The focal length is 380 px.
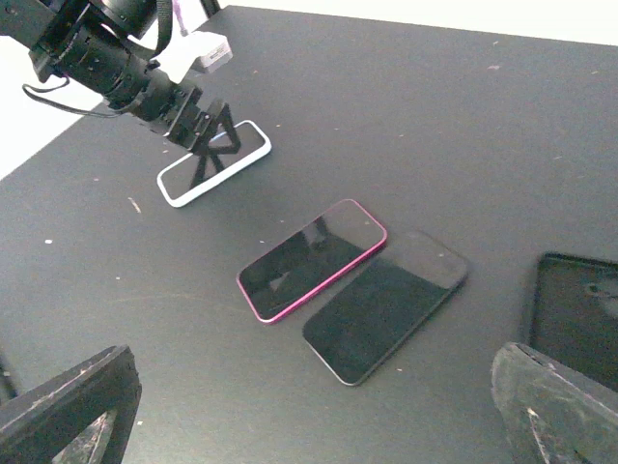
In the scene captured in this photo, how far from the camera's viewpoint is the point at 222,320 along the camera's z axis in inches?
14.42

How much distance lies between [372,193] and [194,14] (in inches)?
28.03

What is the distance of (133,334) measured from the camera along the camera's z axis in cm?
38.4

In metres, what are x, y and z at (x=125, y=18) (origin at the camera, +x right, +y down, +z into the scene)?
(-0.155, -0.184, 0.321)

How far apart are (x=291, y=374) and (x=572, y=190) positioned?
306 mm

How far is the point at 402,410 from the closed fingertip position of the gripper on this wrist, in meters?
0.220

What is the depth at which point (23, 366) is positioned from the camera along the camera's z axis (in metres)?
0.399

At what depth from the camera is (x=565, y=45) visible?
1.525ft

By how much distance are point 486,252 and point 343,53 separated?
40.6cm

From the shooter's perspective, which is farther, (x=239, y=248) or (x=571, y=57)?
(x=571, y=57)

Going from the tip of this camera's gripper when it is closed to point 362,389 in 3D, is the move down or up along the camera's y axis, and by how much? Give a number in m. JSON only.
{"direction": "down", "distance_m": 0.089}

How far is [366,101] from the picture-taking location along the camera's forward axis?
50.6cm

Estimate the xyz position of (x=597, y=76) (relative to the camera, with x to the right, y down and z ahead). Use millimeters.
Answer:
(329, -176, 421)

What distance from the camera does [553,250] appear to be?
32.0cm

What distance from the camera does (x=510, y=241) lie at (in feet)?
1.099

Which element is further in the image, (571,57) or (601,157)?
(571,57)

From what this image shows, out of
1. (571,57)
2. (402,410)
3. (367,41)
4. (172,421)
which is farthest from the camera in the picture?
(367,41)

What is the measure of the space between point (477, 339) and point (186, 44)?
410 mm

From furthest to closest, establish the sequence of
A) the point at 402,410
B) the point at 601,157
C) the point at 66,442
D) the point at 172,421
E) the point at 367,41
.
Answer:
the point at 367,41
the point at 601,157
the point at 172,421
the point at 402,410
the point at 66,442

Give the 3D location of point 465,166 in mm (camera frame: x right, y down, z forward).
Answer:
(170, -70, 397)

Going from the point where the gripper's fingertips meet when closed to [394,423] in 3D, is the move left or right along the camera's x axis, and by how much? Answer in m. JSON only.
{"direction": "right", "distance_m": 0.063}

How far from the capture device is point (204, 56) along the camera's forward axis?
0.406 meters

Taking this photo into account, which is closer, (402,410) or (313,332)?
(402,410)

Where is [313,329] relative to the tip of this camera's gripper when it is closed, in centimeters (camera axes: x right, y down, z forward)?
(0.4, 5.1, 23.7)

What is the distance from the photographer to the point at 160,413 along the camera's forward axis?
328 mm

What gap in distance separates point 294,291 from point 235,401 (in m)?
0.108

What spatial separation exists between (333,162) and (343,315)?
198 millimetres
